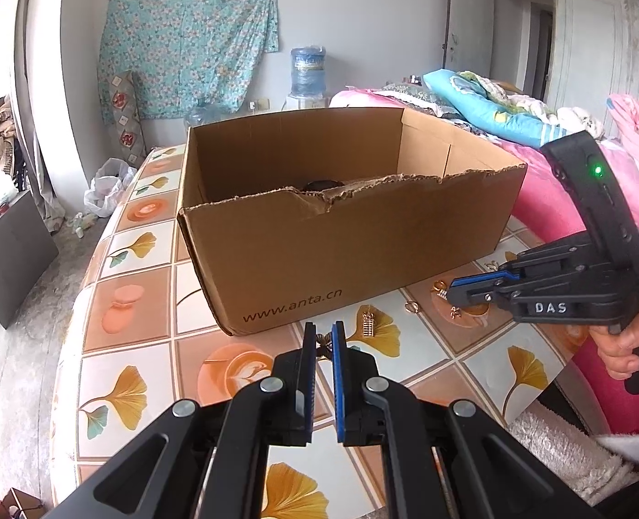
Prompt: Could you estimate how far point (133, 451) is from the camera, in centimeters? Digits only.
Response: 4.6

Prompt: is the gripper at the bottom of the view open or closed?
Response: it's nearly closed, with just a narrow gap between its two jaws.

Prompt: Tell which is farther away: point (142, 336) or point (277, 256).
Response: point (142, 336)

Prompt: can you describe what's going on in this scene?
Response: a cardboard carton sits on a table covered with a tile-patterned cloth, with a few small shiny metal trinkets lying near it. one black gripper reaches in from the bottom and a hand holds another on the right. behind the table there's a bed with pink bedding, a big water bottle and a floral cloth hanging on the wall.

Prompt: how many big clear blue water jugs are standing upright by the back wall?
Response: there's one standing upright by the back wall.

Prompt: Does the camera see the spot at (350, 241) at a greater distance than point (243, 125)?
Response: Nope

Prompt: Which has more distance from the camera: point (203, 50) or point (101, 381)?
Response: point (203, 50)

